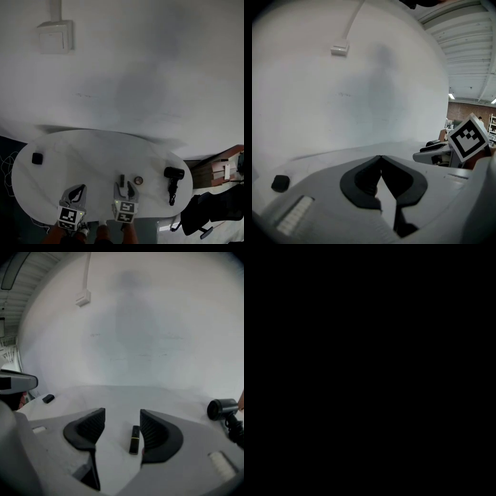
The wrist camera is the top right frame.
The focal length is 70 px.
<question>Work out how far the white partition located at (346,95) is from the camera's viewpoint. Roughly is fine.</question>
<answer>0.36 m.</answer>
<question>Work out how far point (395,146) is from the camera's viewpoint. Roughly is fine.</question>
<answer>0.47 m.</answer>
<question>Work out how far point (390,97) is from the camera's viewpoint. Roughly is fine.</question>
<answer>0.47 m.</answer>
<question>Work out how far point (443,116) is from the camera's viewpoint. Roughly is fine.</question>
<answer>1.00 m.</answer>
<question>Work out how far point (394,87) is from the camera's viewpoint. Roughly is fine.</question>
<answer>0.47 m.</answer>
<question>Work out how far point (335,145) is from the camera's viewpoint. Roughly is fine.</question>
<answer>0.39 m.</answer>
